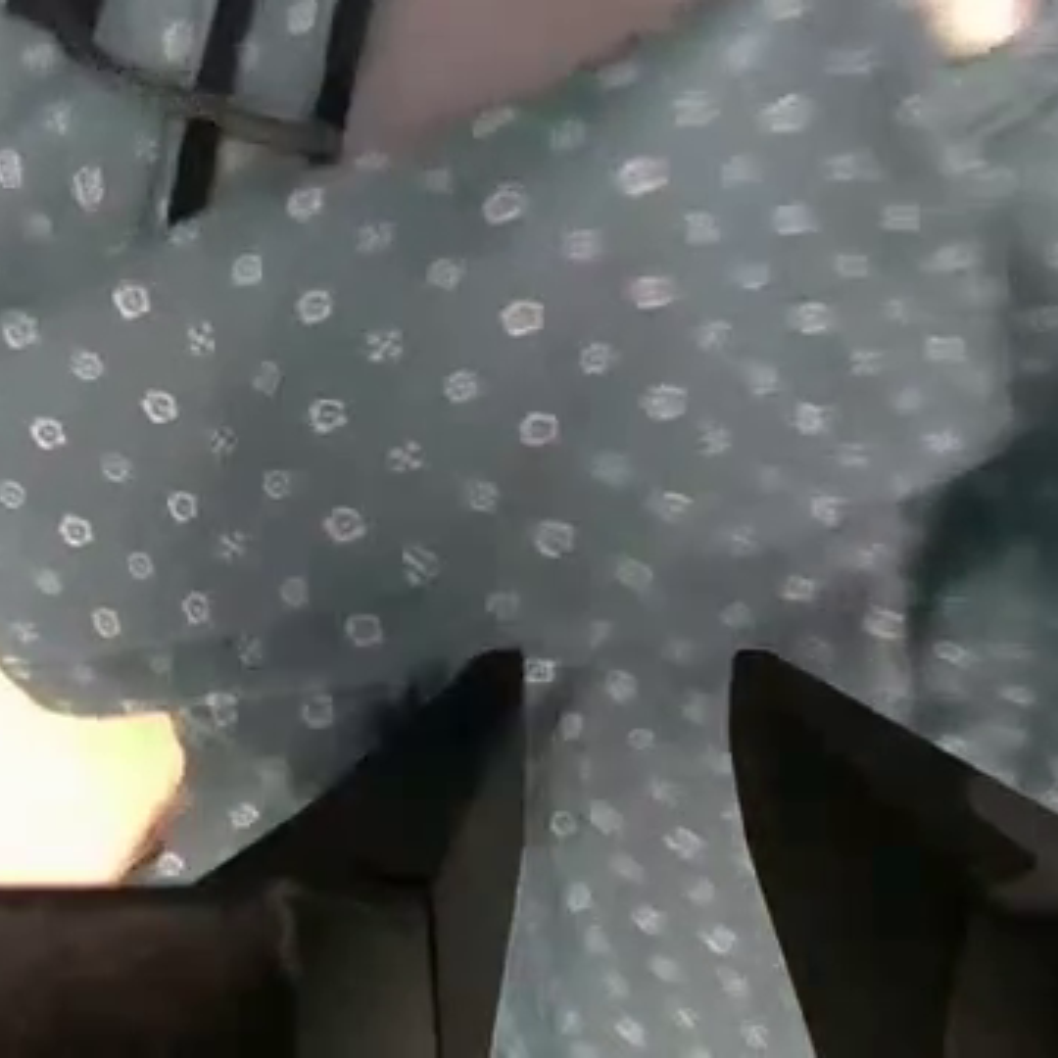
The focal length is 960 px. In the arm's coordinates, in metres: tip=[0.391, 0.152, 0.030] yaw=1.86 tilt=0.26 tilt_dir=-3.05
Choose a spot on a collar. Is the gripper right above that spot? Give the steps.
Collar: pixel (618, 630)
Where the gripper would land: (623, 674)
Gap right in the picture ≈ 0.000 m
Gap up in the picture ≈ 0.006 m
Picture right, in the arm's axes = (cos(yaw), sin(yaw)) = (cos(1.86), sin(1.86)) = (-0.285, 0.958)
Picture up, in the arm's axes = (-sin(yaw), cos(yaw)) = (-0.958, -0.285)
Move = gap right × picture right + gap up × picture up = 0.000 × (-0.285, 0.958) + 0.006 × (-0.958, -0.285) = (-0.006, -0.002) m
Goal = tip + move = (0.391, 0.152) + (-0.006, -0.002) = (0.385, 0.150) m
Length of the move = √((-0.006)² + (-0.002)²) = 0.006 m
Lined up (within 0.02 m)? 0.006 < 0.02, so yes
